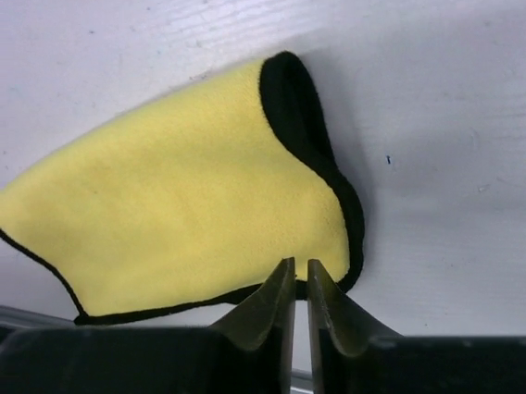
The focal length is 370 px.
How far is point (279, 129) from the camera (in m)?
0.15
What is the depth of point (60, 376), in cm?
3.1
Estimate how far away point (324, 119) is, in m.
0.17
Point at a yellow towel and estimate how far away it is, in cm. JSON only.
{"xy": [169, 210], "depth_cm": 23.0}
